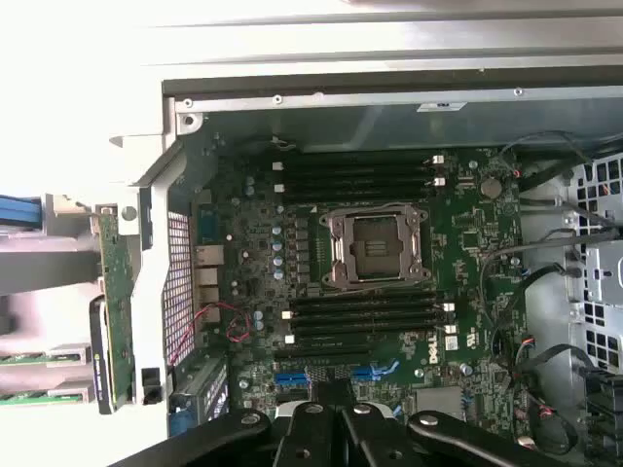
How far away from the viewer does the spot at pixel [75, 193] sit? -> 25.4 cm.
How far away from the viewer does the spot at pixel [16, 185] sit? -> 37.2 cm.
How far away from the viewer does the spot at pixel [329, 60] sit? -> 39.0 cm.
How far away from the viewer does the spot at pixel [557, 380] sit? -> 37.9 cm.
